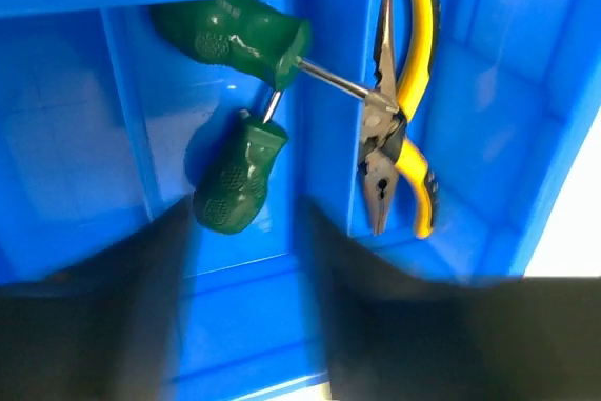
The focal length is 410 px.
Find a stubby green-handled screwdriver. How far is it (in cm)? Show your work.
Pixel: (229, 195)
Endpoints: (210, 228), (273, 122)
Size in pixels = sqrt((273 - 210)**2 + (228 - 122)**2) = 123 px
True size ~ 5.9 cm
Distance from the camera = focal length * true size / size in pixels = 410 * 5.9 / 123 = 19.7 cm
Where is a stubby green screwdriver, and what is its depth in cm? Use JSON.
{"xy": [239, 33], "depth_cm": 15.1}
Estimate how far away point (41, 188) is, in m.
0.197
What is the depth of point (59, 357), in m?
0.058
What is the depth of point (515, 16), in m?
0.171
